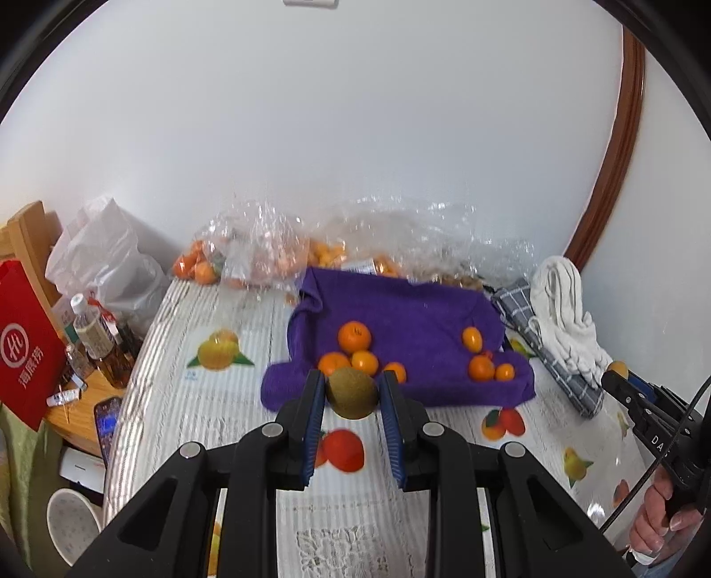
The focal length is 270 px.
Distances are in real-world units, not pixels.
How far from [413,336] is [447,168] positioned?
0.33 metres

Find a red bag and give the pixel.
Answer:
(23, 339)

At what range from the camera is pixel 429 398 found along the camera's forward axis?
0.31 metres

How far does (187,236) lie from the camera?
47.9 cm

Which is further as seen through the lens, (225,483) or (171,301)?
(171,301)

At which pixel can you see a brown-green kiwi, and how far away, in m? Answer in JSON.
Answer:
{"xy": [353, 392], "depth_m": 0.115}

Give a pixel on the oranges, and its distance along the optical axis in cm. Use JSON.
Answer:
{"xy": [354, 337], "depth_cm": 33.5}

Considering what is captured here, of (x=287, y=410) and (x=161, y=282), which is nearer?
(x=287, y=410)

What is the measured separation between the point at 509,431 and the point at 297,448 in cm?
35.5

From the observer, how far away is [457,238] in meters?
0.48

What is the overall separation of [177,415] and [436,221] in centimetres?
49.9

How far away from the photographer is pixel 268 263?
39.3cm

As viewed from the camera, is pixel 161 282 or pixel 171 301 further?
pixel 161 282

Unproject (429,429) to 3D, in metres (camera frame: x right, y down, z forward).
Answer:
(0.024, 0.038, 0.078)

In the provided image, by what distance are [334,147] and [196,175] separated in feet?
0.85

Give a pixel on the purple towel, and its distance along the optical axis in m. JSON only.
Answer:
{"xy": [413, 311], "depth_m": 0.446}

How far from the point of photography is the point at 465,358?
387 millimetres

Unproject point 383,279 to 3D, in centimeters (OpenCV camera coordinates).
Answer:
(5.3, -4.6, 44.3)

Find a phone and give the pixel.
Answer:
[105,423]

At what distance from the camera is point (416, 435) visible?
76mm

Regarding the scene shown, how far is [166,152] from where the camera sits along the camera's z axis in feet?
1.17

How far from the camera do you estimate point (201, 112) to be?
32.4cm
